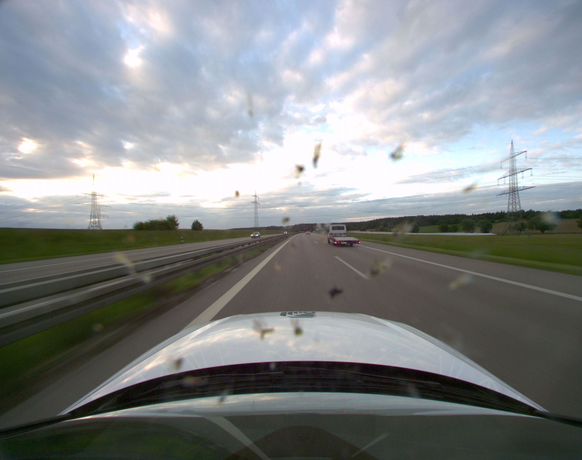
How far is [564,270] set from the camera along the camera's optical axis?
7586 mm

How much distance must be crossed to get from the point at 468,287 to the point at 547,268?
5499 millimetres

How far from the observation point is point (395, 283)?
19.9ft

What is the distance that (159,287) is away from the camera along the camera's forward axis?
5.32m

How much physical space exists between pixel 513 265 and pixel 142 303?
13096 millimetres

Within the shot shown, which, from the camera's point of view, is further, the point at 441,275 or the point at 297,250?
the point at 297,250

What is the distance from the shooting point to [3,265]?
1319 cm

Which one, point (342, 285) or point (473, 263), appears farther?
point (473, 263)

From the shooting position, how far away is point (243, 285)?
6.12 metres

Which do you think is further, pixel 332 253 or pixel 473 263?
pixel 332 253

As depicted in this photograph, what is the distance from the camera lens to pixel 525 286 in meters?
5.64

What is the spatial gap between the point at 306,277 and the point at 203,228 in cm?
6595

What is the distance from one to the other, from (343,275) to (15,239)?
30208 mm

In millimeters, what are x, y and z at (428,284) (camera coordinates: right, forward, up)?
(3678, 5981, -1496)

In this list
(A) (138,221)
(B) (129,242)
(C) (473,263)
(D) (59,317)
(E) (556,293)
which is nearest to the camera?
(D) (59,317)

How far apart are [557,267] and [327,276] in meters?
8.54

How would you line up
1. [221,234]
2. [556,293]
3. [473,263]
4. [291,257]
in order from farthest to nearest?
[221,234] > [291,257] > [473,263] > [556,293]

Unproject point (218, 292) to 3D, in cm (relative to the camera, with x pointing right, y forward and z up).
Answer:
(-190, 542, -157)

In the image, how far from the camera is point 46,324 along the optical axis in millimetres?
2594

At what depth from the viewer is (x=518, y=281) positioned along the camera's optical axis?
623 centimetres

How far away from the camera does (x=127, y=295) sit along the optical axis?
12.8ft

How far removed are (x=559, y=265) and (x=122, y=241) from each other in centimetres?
3980

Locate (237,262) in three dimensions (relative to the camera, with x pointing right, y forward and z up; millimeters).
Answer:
(-2860, 10810, -1641)
